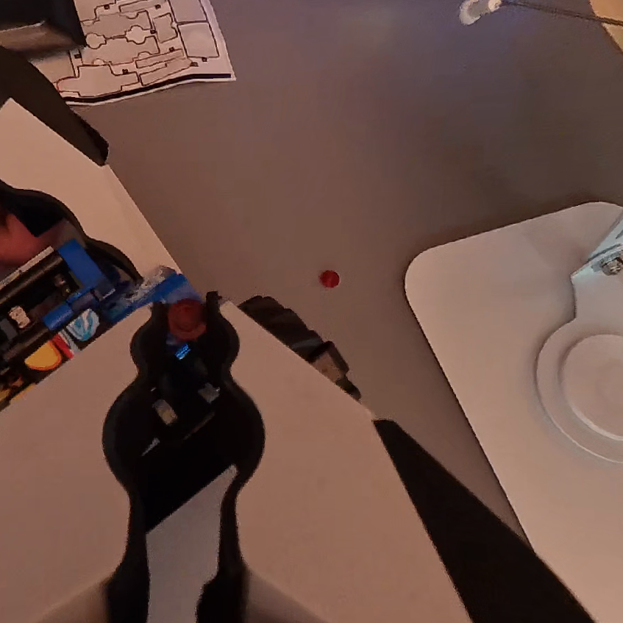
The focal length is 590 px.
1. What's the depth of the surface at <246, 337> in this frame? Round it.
~0.12m
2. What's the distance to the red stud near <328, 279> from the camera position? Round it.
~0.37m
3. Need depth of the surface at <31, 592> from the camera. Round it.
~0.06m
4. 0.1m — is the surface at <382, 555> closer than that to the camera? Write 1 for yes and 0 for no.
1
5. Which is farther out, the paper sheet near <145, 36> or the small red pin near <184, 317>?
the paper sheet
